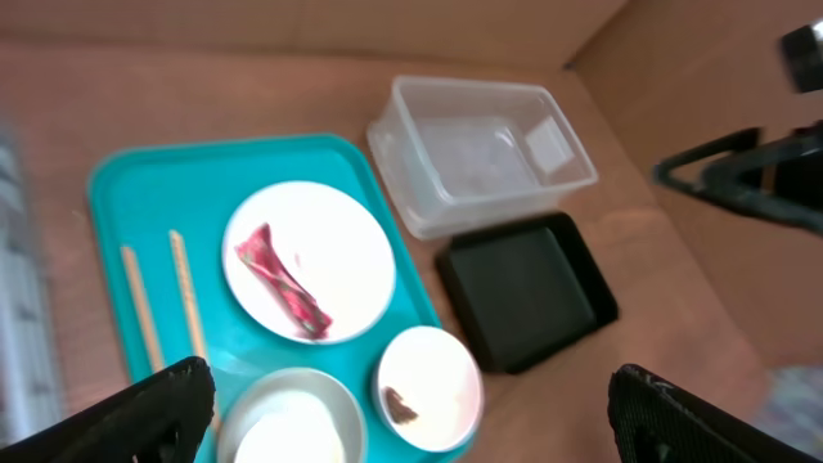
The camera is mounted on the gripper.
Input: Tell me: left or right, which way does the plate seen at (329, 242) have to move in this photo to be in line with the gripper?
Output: Right.
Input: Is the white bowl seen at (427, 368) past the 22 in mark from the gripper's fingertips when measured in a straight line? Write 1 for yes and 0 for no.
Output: 0
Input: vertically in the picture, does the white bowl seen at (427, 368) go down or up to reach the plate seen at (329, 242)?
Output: Up.
